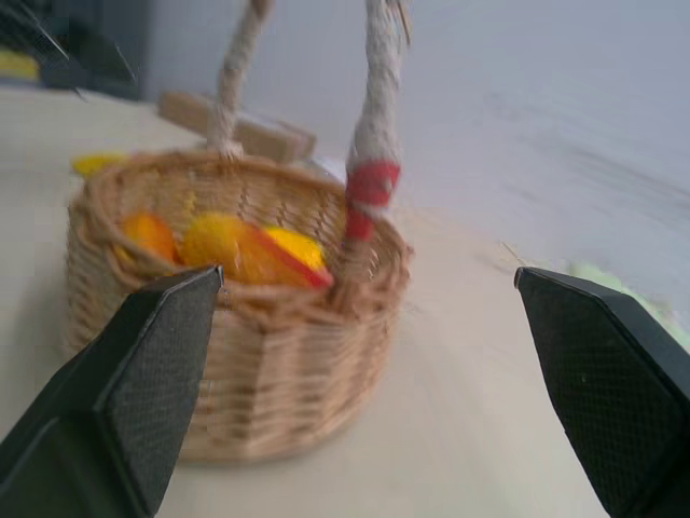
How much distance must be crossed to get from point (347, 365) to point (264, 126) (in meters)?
0.666

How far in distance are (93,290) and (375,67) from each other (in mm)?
157

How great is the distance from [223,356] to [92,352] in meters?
0.112

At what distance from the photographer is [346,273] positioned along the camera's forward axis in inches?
7.07

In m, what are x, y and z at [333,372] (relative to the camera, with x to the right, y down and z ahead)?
(-0.003, 0.056, 0.204)

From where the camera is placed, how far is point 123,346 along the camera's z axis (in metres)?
0.062

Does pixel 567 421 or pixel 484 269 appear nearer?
pixel 567 421

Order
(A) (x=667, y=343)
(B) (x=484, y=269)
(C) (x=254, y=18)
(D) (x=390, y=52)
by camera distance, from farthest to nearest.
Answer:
(B) (x=484, y=269) > (C) (x=254, y=18) > (D) (x=390, y=52) > (A) (x=667, y=343)

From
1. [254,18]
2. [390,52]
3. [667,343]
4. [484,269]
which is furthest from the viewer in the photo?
[484,269]

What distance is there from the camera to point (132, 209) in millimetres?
270

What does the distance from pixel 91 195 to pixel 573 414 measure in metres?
0.214

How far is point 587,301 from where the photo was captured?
2.91 inches

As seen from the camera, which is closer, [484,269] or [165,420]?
[165,420]

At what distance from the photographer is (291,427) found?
0.680 feet

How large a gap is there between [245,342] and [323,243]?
20.3 centimetres

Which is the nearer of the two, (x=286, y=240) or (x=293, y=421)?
(x=293, y=421)

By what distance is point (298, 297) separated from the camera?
0.574 ft

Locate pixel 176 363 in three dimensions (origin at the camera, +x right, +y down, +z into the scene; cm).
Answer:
(-2.9, 1.9, 7.5)

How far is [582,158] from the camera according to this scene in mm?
693

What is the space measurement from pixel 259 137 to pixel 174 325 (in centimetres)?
72.6

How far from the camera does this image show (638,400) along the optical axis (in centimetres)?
6.2

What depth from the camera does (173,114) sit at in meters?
0.779

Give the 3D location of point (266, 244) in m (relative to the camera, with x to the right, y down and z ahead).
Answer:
(-0.042, -0.007, 0.244)
